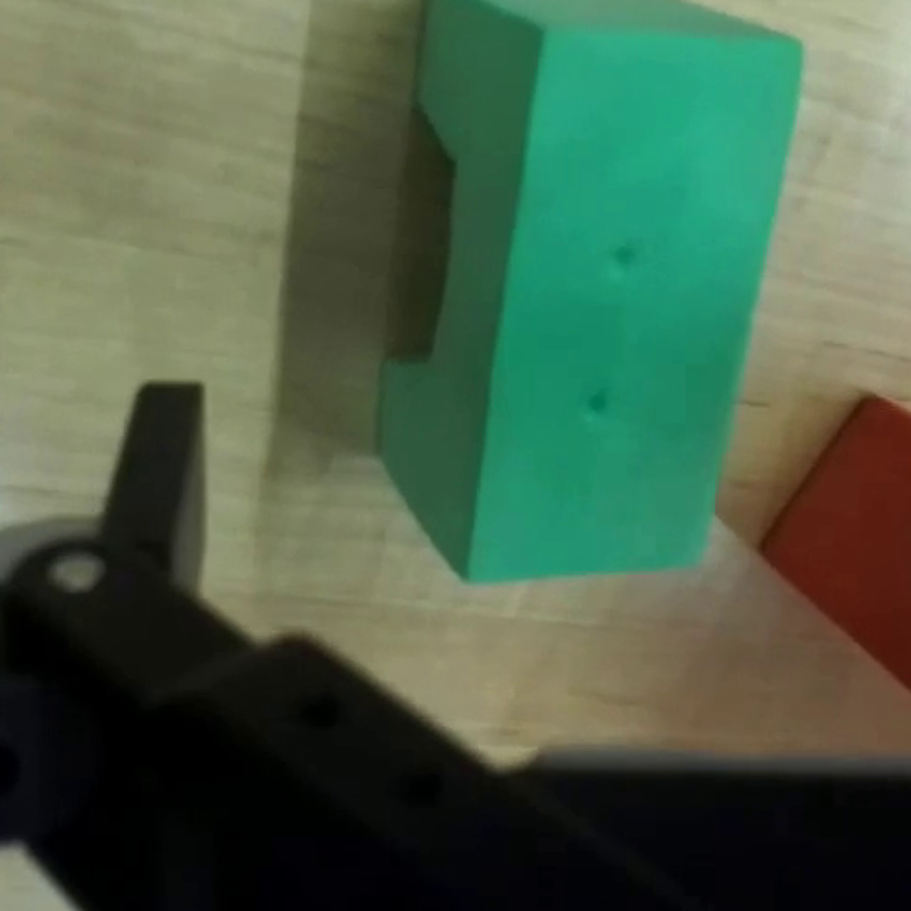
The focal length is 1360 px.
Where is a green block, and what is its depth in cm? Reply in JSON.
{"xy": [605, 93], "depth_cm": 15.5}
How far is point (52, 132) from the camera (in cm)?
18.0
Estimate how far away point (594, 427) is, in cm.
17.2
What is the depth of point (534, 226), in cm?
15.9
